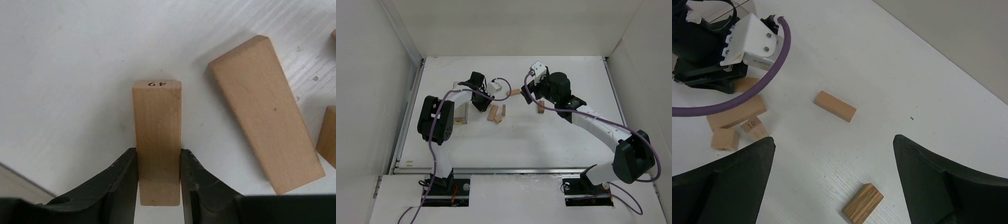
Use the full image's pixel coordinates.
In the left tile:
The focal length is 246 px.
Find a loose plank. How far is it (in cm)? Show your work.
Pixel: (266, 132)
Opposite edges: (242, 131), (296, 103)
Size in pixels = √((296 - 242)² + (131 - 103)²) = 61 px
Real size ≈ 3.0 cm
Depth = focal length · real size / size in pixels = 246 · 3.0 / 61 = 12.1 cm
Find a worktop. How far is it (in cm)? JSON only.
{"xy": [60, 48], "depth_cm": 12.9}
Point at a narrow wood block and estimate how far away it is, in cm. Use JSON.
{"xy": [157, 117], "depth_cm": 12.6}
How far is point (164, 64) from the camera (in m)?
0.13
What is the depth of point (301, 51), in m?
0.13
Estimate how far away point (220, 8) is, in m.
0.12
